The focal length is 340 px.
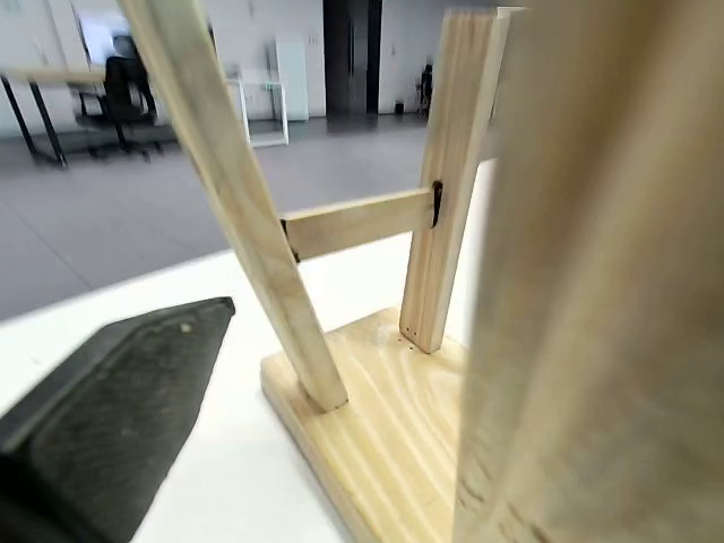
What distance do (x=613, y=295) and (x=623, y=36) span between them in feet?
0.126

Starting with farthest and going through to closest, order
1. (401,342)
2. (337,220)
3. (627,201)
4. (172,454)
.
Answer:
(401,342), (337,220), (172,454), (627,201)

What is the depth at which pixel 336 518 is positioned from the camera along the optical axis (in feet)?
0.615

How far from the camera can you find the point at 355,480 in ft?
0.600

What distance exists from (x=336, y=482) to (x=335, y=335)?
113 millimetres

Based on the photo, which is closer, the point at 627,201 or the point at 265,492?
the point at 627,201

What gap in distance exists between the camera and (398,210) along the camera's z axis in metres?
0.201

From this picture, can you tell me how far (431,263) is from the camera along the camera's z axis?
9.24 inches

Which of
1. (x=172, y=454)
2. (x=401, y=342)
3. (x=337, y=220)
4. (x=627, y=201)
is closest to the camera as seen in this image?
(x=627, y=201)

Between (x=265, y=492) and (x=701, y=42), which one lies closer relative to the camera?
(x=701, y=42)

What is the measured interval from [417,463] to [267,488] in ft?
0.290

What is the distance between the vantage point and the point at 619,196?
0.127ft

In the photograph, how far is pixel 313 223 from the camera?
0.174m

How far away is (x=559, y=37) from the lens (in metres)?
0.052

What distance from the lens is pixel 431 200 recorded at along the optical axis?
211 mm

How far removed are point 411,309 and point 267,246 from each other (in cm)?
13.8

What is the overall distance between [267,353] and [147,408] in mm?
229

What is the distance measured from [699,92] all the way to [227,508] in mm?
240

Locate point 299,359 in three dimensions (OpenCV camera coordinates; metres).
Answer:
(-0.042, 0.039, 0.189)

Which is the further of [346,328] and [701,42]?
[346,328]

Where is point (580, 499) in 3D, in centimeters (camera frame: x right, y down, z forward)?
(2.8, 2.9, 4.7)

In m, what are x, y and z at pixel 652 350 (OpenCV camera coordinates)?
(0.034, 0.007, 0.042)

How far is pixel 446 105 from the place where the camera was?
0.189 metres
